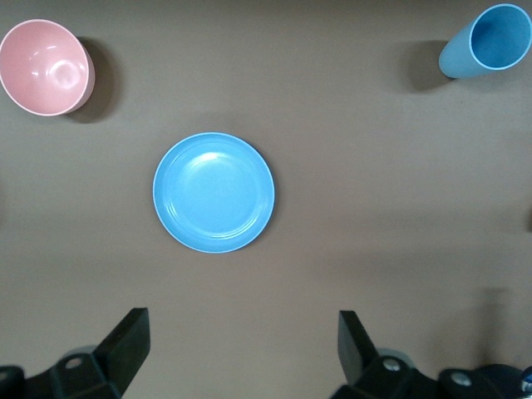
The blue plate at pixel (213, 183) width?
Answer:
7.8 in
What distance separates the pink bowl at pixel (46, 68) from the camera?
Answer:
19.8 in
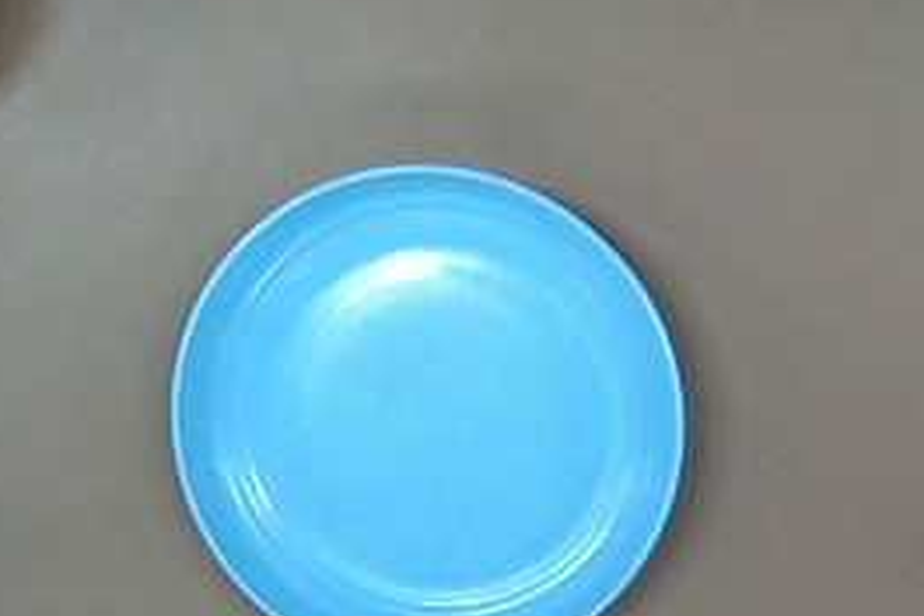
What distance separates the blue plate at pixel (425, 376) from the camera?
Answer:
21.1 in
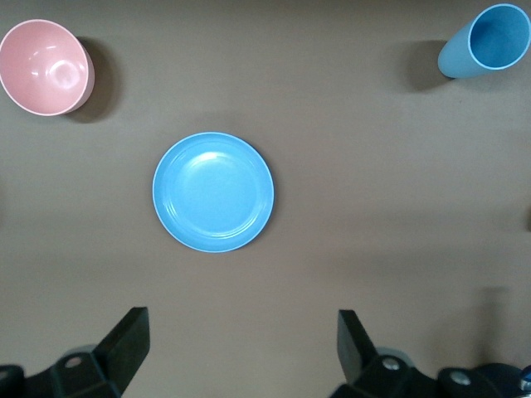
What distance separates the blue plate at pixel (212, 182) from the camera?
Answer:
21.1 in
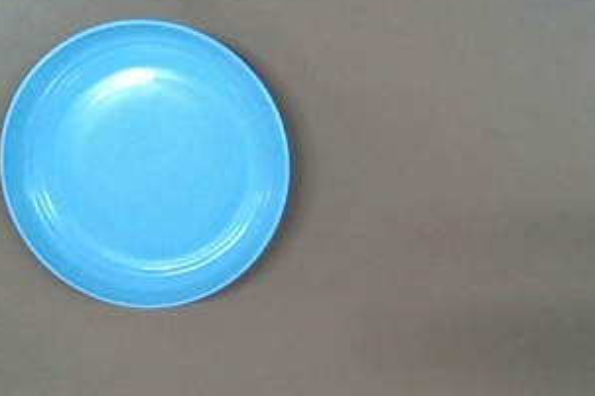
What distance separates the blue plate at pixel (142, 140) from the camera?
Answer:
20.9 in
